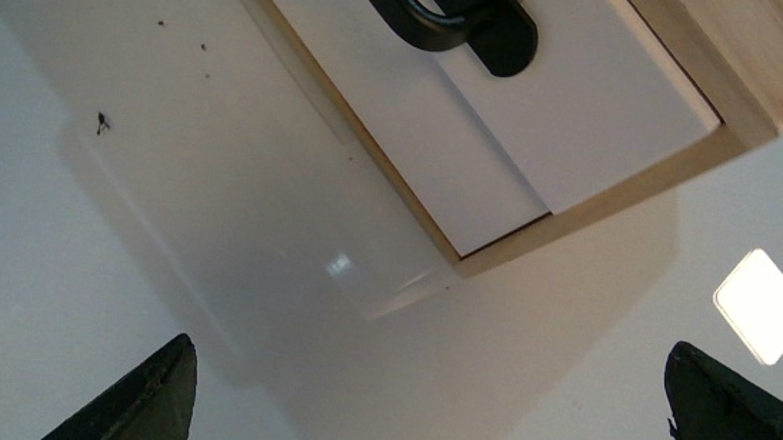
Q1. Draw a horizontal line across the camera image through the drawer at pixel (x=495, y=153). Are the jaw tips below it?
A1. Yes.

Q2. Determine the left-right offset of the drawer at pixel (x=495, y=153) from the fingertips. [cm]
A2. 4.1 cm to the right.

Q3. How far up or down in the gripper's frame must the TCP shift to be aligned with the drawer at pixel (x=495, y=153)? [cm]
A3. 2.6 cm down.

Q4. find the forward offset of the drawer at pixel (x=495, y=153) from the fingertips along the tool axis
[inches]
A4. 6.2 in forward.

